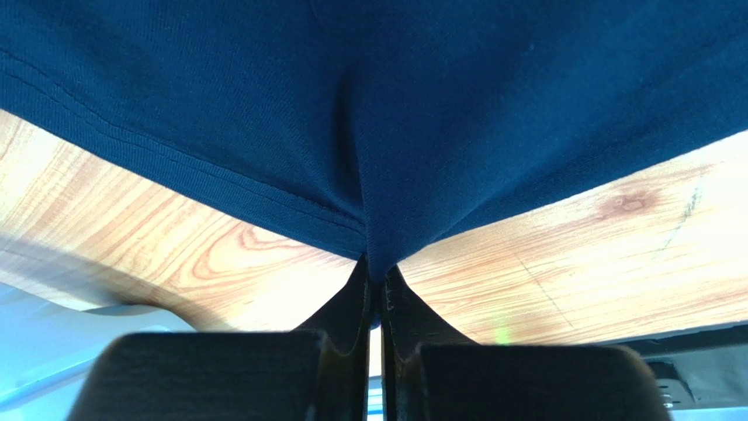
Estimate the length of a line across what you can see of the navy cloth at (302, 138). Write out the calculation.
True size ≈ 17.6 cm
Edge pixels: (64, 138), (719, 138)
Size in the image = 719 - 64 = 655 px
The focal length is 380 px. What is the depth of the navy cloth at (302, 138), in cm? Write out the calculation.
Depth = focal length · true size / size in the image = 380 · 17.6 / 655 = 10.2 cm
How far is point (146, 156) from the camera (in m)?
0.11
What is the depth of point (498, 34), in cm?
7.7
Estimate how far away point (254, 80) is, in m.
0.09
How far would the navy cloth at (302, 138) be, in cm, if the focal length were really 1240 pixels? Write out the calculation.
Depth = focal length · true size / size in the image = 1240 · 17.6 / 655 = 33.3 cm
